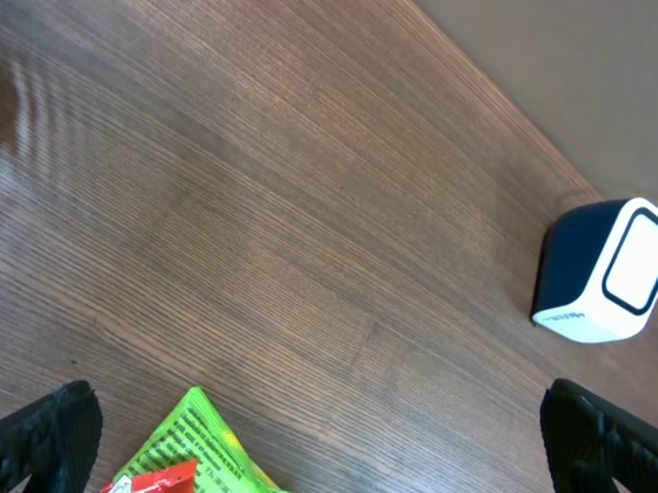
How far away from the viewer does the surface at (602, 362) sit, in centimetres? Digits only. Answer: 45.9
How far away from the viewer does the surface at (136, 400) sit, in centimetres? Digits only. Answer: 25.1
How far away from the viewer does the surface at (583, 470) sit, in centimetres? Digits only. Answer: 8.2
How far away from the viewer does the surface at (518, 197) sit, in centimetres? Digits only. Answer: 43.8
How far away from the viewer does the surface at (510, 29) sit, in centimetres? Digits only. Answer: 40.2
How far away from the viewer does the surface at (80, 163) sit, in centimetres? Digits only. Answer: 25.8
